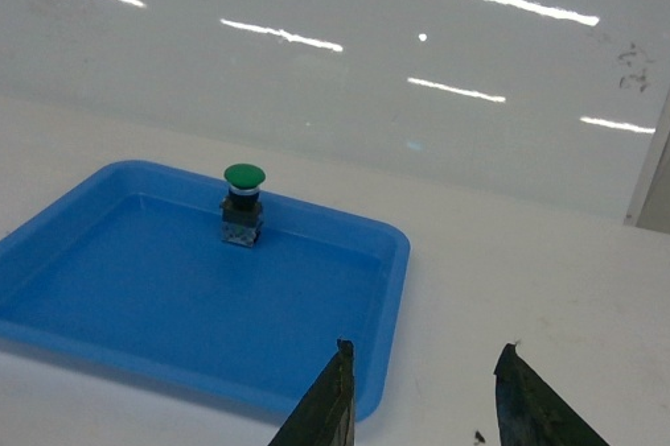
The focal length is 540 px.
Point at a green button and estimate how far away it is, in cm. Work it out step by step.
Location: (245, 177)
Endpoints: (225, 176), (264, 176)
Size in the image = 264 - 225 = 39 px
Actual size ~ 3.6 cm
Depth = focal length * actual size / size in the image = 540 * 3.6 / 39 = 49.8 cm
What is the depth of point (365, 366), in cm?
41.3
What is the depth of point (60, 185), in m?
0.557
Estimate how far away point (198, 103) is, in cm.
72.1
